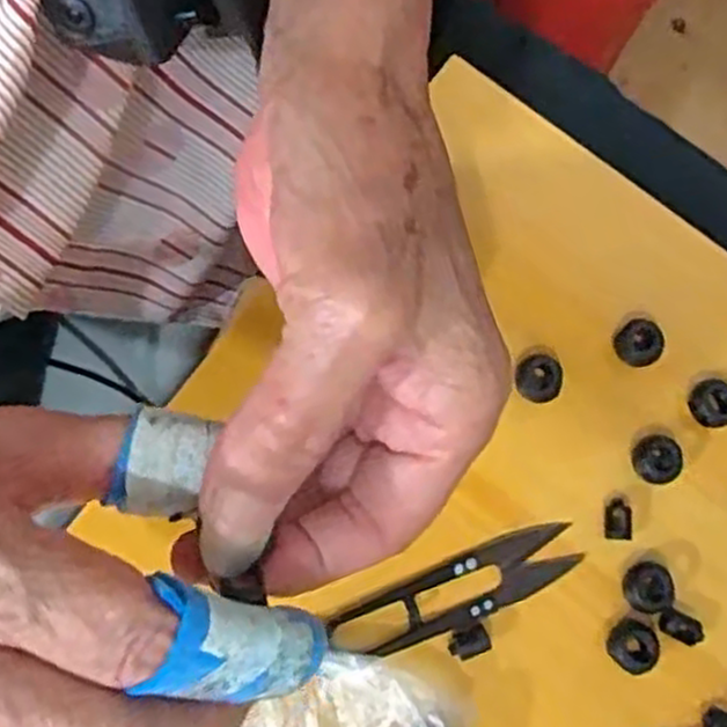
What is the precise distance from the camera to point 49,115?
10.07 inches

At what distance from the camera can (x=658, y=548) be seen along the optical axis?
12.65 inches

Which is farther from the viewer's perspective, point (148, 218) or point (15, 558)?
point (148, 218)

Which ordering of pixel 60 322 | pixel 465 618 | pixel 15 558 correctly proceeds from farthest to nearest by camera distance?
1. pixel 60 322
2. pixel 465 618
3. pixel 15 558

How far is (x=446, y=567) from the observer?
31.3 cm

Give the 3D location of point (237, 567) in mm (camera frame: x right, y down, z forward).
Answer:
(-27, 44, 186)

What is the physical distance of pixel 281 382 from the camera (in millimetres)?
173

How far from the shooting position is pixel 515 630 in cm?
31.4

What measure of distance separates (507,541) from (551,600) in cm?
2.6

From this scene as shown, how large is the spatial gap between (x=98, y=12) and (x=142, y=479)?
0.374ft

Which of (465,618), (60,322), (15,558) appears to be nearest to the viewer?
(15,558)

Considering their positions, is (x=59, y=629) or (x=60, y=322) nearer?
(x=59, y=629)

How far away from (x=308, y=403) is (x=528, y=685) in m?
0.190

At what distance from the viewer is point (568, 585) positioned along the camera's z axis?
31.7cm

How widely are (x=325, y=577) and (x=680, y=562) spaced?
0.580ft

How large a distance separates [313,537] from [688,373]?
192 millimetres

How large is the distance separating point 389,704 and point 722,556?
135 mm

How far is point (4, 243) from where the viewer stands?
26.4cm

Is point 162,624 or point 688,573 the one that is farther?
point 688,573

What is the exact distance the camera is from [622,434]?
1.076 ft

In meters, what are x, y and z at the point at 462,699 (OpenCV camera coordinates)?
(0.034, 0.115, 0.298)

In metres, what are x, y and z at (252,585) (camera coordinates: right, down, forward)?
(-0.024, 0.048, 0.189)

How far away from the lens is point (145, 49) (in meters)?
0.213
